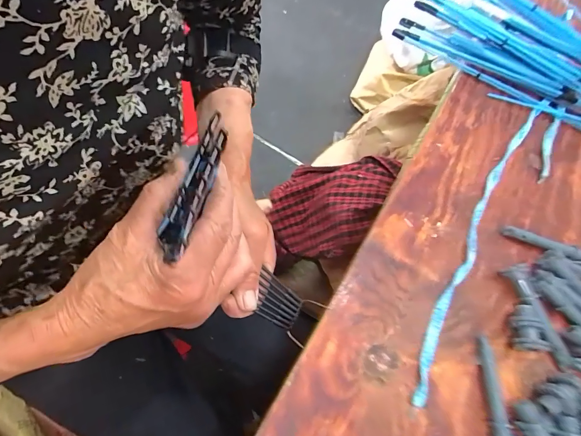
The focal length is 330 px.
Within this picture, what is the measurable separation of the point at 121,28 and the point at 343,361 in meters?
0.272

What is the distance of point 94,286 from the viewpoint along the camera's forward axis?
182mm

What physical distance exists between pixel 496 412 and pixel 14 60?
1.257 ft

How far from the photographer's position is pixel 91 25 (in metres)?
0.147

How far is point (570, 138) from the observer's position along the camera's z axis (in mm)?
454

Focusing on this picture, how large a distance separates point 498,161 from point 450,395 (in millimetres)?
263

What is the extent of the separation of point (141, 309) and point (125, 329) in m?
0.023

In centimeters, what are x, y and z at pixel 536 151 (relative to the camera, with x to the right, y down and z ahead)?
(28.8, -7.7, 43.8)

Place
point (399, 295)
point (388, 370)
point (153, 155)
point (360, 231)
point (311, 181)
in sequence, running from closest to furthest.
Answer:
1. point (153, 155)
2. point (388, 370)
3. point (399, 295)
4. point (360, 231)
5. point (311, 181)

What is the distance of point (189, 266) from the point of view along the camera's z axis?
0.188 metres

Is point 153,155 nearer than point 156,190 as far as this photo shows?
No

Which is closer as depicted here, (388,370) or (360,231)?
(388,370)

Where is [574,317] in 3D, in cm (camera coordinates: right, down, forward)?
(25.7, 9.4, 33.4)

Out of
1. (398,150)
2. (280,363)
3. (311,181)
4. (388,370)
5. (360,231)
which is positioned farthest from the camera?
(398,150)

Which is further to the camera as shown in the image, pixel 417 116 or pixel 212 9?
pixel 417 116

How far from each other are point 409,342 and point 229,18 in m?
0.341

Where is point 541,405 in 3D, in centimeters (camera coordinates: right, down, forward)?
(19.8, 15.1, 28.3)

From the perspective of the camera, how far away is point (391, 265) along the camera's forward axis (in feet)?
1.049

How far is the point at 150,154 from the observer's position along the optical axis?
23.9cm

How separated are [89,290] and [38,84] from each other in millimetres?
111

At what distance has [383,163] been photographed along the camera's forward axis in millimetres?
717

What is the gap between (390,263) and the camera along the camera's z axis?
0.320 m

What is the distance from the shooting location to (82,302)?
0.181 meters
